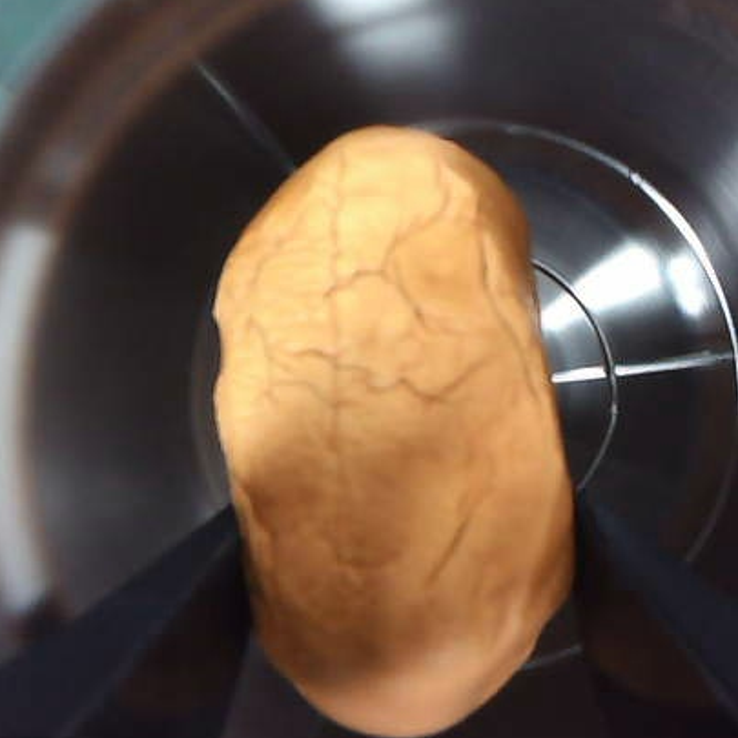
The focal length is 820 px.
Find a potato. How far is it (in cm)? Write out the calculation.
Pixel: (385, 399)
Opposite edges: (341, 137), (440, 730)
Apparent span = √((440 − 341)² + (730 − 137)²) = 601 px
True span ≈ 8.4 cm
Distance from the camera = focal length × true span / apparent span = 820 × 8.4 / 601 = 11.5 cm
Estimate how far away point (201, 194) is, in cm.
14.6
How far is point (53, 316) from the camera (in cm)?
12.9
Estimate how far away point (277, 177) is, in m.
0.159
